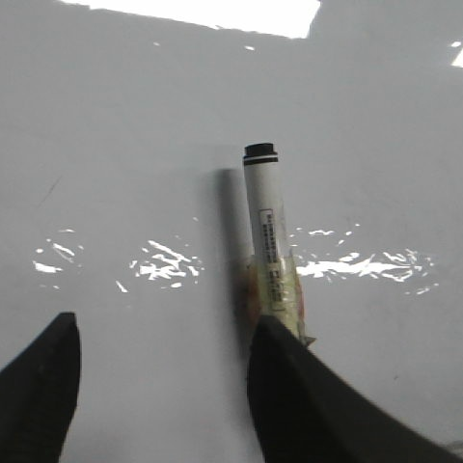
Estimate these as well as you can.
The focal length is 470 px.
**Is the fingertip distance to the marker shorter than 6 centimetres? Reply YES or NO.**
NO.

